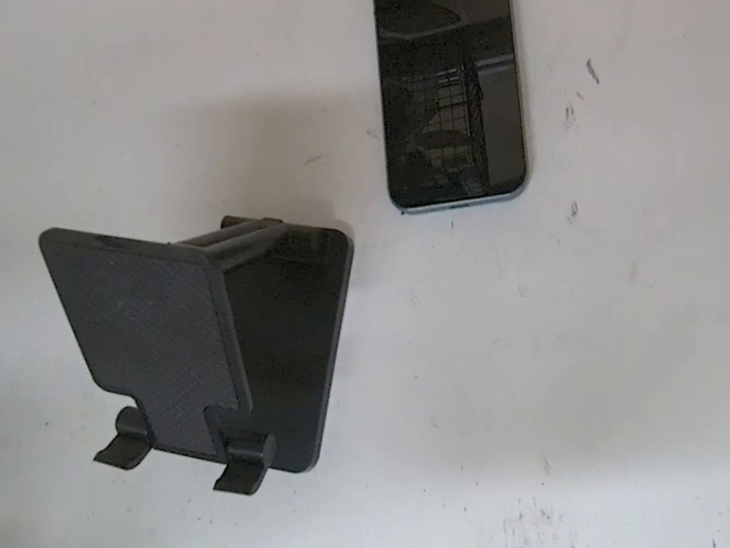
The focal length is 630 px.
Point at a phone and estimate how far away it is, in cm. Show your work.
Location: (453, 121)
Edge pixels: (378, 63), (515, 49)
Apparent size = √((515 - 378)² + (63 - 49)²) = 138 px
Real size ≈ 7.1 cm
Depth = focal length × real size / apparent size = 630 × 7.1 / 138 = 32.4 cm
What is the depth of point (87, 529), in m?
0.33
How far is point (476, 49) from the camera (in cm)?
32.2
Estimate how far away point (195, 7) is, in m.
0.36
